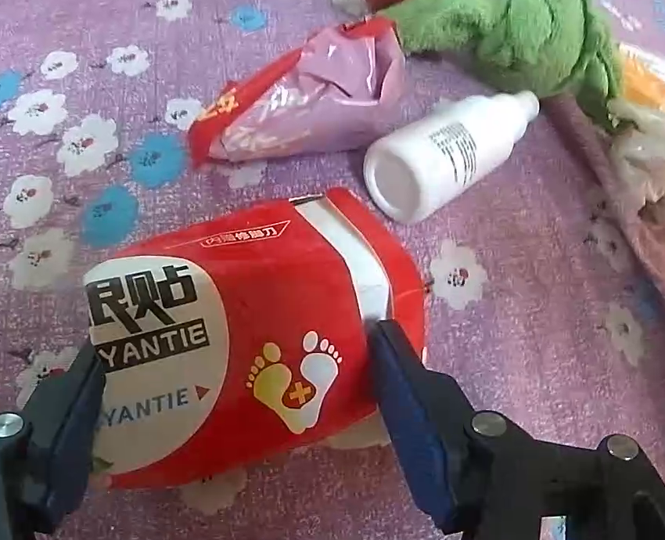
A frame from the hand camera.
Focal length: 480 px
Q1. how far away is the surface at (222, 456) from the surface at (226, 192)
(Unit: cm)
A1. It's about 8.6 cm.

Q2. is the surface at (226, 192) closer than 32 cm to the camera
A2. Yes.

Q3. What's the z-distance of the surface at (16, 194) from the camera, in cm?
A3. I'd estimate 13.1 cm.

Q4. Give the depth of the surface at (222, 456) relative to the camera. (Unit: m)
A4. The camera is 0.102 m from the surface at (222, 456).

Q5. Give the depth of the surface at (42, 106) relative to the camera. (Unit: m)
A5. 0.149 m, roughly.

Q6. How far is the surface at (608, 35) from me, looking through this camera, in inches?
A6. The surface at (608, 35) sits about 7.9 in away.

